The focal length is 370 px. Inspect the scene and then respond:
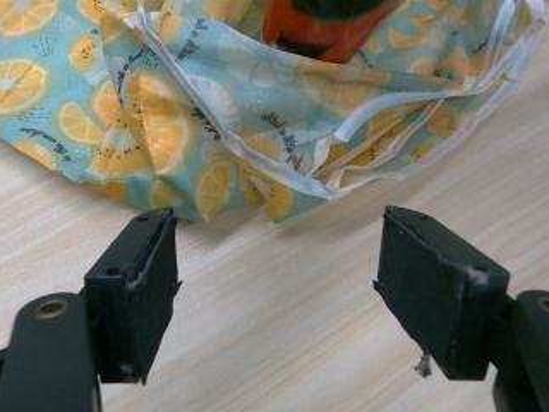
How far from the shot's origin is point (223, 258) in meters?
0.182

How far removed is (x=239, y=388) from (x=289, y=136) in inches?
4.64

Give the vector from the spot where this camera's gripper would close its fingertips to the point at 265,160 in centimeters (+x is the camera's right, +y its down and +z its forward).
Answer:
(-0.7, -2.9, 5.8)

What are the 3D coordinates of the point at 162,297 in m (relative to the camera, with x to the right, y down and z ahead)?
(-0.027, 0.022, 0.086)

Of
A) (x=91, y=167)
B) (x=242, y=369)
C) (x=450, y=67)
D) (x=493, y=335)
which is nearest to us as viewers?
(x=493, y=335)

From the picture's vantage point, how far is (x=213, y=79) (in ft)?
0.563

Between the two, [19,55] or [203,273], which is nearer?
[203,273]

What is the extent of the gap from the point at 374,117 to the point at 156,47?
0.118 metres

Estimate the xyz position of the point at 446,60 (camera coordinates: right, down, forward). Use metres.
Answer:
(0.114, -0.096, 0.253)

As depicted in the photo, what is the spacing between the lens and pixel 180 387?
6.07 inches

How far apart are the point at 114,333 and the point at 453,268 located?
0.214 feet

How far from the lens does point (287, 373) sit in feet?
0.529

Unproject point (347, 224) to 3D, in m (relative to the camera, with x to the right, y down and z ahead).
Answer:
(0.037, 0.009, 0.197)

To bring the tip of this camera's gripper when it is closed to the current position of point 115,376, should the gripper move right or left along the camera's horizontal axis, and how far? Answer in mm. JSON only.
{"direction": "left", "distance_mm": 33}

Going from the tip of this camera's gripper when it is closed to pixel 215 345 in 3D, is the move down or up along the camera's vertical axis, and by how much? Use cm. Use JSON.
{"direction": "down", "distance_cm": 5.4}

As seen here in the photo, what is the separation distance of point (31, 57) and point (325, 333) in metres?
0.236

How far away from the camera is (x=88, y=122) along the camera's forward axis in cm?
20.5

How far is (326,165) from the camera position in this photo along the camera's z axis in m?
0.196

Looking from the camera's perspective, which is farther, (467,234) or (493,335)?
(467,234)

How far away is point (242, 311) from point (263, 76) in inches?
4.36

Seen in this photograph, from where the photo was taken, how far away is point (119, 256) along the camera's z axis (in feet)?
0.241

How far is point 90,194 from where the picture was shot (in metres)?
0.189

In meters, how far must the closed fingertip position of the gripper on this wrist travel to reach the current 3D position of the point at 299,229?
0.080

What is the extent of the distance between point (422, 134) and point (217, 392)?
0.178 metres

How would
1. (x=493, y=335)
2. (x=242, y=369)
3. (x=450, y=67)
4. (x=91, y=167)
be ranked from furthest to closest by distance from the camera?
1. (x=450, y=67)
2. (x=91, y=167)
3. (x=242, y=369)
4. (x=493, y=335)

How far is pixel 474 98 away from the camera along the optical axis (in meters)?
0.242

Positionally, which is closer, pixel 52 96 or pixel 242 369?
pixel 242 369
